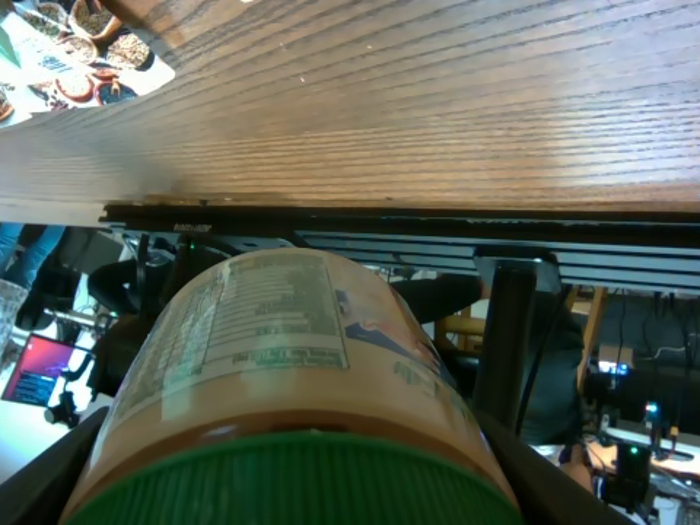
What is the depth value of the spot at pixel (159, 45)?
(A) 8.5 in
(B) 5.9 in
A
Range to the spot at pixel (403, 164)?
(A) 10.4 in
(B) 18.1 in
A
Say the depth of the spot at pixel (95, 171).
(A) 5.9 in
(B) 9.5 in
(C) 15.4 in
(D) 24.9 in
C
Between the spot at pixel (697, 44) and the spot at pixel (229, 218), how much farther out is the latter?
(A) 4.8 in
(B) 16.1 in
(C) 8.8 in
C
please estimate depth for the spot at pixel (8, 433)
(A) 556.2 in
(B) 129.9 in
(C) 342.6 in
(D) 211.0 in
B
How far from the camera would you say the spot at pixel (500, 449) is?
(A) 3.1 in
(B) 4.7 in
A
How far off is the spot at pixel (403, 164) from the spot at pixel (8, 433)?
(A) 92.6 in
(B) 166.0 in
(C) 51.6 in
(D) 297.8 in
B
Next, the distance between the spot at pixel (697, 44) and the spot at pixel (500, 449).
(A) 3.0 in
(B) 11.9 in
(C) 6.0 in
C
